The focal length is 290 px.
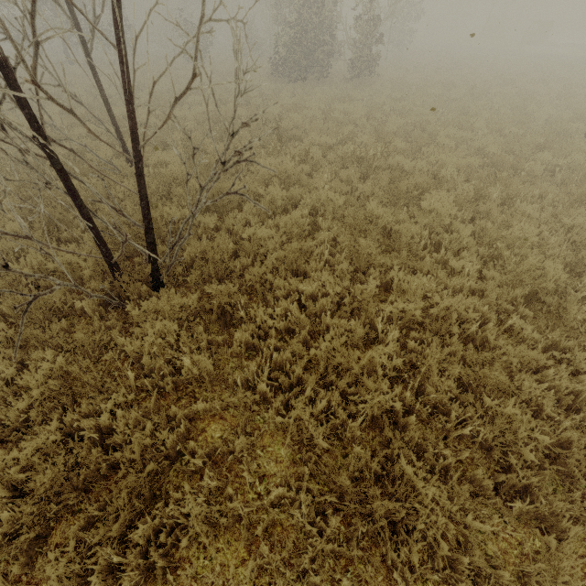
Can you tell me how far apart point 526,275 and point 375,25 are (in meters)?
17.2

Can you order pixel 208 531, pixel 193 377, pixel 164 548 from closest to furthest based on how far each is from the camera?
pixel 164 548 → pixel 208 531 → pixel 193 377

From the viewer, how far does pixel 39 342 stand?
3766mm

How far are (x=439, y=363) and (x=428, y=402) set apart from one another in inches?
20.3

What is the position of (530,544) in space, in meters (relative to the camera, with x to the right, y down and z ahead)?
(2.06, 2.17, 2.54)

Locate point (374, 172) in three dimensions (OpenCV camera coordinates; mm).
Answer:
(2047, -3008, 7320)

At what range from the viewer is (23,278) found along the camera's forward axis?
4395 millimetres

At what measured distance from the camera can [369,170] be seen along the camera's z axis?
7.65 m

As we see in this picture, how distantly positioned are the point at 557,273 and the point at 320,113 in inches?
411

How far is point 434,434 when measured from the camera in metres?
3.20

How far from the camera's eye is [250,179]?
7234 mm

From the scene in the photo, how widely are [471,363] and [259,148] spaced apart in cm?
744

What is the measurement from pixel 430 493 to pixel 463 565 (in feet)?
2.19

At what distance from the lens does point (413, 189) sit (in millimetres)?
6391

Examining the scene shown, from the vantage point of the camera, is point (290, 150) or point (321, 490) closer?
point (321, 490)

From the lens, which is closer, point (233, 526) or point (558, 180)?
point (233, 526)

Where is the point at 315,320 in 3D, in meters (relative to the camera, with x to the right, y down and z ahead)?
(0.33, 0.41, 4.32)

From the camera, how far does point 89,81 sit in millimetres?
15883

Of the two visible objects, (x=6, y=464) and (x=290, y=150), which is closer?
(x=6, y=464)

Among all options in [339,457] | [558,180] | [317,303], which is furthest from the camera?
[558,180]
